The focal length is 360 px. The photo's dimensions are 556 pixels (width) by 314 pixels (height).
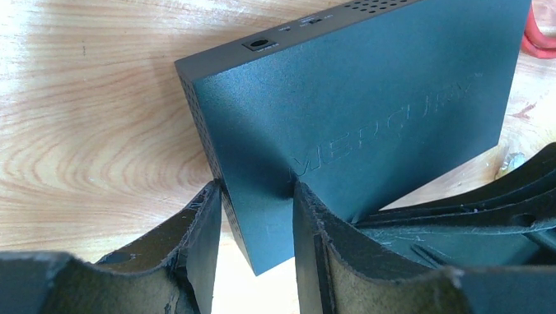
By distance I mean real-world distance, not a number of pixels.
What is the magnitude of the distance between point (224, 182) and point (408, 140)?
92 mm

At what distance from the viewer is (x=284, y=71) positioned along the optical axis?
118 mm

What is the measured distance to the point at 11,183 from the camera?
0.390 feet

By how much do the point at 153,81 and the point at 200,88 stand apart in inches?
1.16

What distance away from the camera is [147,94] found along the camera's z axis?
12.7cm

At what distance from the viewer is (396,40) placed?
0.14 meters

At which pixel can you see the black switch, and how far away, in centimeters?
[366, 86], 14.0 centimeters

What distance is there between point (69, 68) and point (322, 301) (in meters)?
0.10

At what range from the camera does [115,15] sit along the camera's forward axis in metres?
0.11

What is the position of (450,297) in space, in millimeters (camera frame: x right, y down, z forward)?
(16, 13, 35)

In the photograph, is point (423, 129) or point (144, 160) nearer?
point (144, 160)

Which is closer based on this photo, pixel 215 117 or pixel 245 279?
pixel 215 117

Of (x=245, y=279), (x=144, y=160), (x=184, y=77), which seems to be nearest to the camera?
(x=184, y=77)

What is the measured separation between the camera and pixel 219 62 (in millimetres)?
114

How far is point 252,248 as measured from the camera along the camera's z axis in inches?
5.97

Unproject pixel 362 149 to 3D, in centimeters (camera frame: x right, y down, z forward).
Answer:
(3.6, -0.3, 15.6)

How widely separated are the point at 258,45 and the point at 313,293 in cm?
8.2

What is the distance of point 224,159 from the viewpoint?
0.12m
